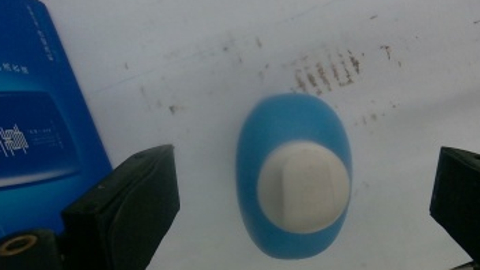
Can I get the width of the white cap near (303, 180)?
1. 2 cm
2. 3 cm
2
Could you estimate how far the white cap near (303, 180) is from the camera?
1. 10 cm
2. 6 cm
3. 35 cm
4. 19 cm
1
